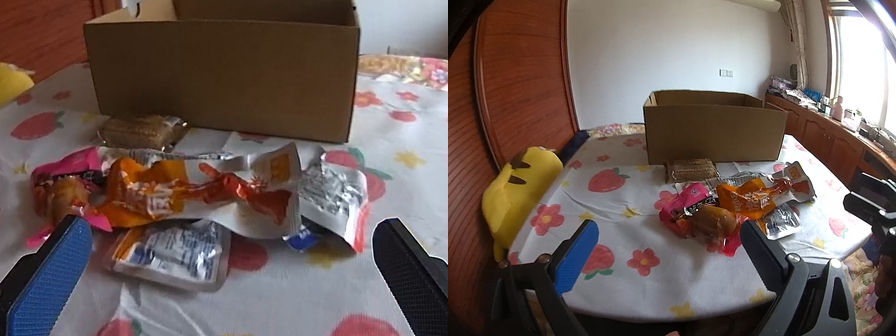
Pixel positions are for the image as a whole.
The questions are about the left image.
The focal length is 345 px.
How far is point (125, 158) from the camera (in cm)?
28.0
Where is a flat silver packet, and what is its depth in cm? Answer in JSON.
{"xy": [174, 251], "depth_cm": 21.1}
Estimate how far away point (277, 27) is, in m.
0.302
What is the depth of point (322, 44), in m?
0.299
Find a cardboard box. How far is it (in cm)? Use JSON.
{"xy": [224, 73], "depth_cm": 34.1}
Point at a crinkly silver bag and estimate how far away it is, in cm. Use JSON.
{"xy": [333, 196], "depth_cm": 23.3}
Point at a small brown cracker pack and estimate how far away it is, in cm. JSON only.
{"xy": [141, 130], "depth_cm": 34.4}
